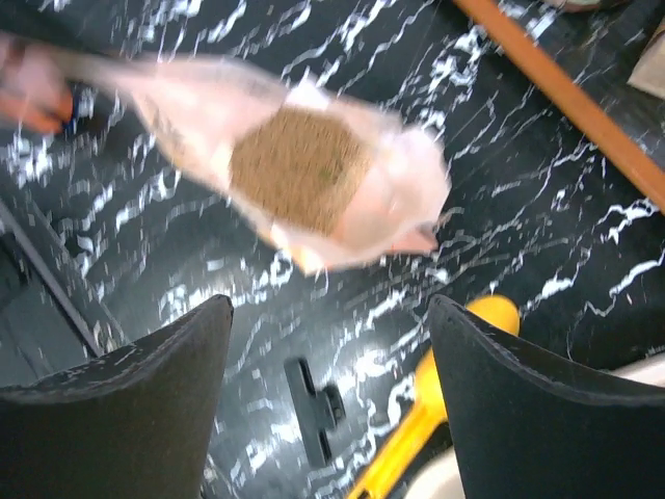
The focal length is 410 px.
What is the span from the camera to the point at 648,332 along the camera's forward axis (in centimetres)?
34.8

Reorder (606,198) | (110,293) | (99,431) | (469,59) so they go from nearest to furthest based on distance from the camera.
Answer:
(99,431) < (606,198) < (469,59) < (110,293)

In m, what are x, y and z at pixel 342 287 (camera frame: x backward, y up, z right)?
(-0.395, -0.032, 0.006)

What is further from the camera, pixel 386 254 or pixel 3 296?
pixel 3 296

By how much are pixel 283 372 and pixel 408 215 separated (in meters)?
0.26

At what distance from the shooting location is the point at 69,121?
0.46 m

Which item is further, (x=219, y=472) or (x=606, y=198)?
(x=219, y=472)

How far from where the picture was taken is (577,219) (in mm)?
367

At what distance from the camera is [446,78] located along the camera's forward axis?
39.9 cm

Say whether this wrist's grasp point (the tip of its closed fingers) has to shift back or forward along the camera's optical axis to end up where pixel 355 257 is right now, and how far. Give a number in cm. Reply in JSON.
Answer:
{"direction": "forward", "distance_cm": 5.0}

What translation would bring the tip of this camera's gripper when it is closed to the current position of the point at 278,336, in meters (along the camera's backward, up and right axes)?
(-0.251, -0.062, -0.055)

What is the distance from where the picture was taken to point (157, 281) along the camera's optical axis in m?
0.43

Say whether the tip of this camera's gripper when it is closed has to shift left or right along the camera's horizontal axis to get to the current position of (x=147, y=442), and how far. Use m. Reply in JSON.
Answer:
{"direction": "left", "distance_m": 0.037}

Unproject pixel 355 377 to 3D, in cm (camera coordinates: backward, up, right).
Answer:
(-38.5, -11.7, 1.8)

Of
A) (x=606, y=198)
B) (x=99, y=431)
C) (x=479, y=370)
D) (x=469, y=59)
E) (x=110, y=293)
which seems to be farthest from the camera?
(x=110, y=293)

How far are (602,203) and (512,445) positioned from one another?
360 millimetres

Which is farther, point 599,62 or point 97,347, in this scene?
point 97,347

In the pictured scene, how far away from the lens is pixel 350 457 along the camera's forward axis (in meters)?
0.38

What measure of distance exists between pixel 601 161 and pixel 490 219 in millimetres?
112

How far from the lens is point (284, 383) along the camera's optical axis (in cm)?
39.5

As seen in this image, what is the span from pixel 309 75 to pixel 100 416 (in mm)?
415

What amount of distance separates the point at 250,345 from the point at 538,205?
0.30m

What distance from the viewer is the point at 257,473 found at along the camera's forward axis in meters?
0.39

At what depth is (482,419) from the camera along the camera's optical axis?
9.8 centimetres

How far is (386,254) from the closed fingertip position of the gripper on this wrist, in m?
0.25

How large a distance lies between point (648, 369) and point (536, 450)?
11.26 inches

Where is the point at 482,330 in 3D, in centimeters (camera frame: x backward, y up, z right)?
(-10.7, -2.0, 3.9)
